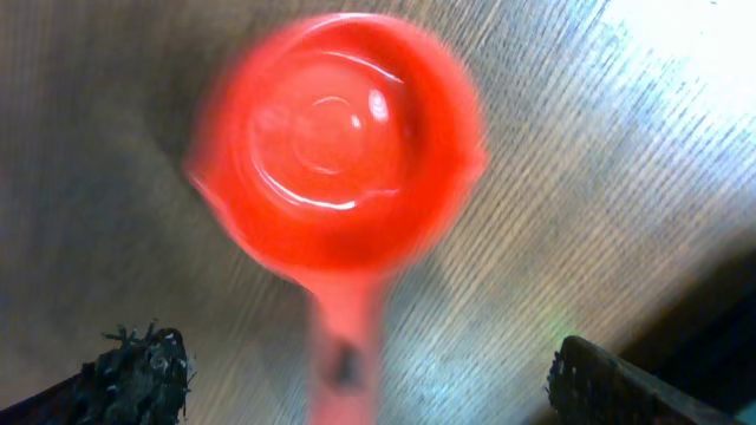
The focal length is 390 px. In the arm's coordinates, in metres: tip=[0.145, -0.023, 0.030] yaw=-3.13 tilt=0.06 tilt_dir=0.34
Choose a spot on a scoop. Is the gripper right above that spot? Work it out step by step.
Scoop: pixel (337, 159)
Spot straight below the gripper: (381, 273)
Offset right in the picture ≈ -0.014 m
Offset up in the picture ≈ 0.037 m
Picture right, in the arm's axes = (cos(yaw), sin(yaw)) = (cos(-3.13), sin(-3.13)) = (-1.000, -0.012)
Picture up, in the arm's axes = (-sin(yaw), cos(yaw)) = (0.012, -1.000)
Move = offset right * picture right + offset up * picture up = -0.014 * (-1.000, -0.012) + 0.037 * (0.012, -1.000) = (0.014, -0.037) m
Target = tip + move = (0.145, -0.023) + (0.014, -0.037) = (0.159, -0.060) m
Length of the move = sqrt(0.014^2 + (-0.037)^2) = 0.040 m
Lined up (within 0.02 m)? 0.040 >= 0.02, so no
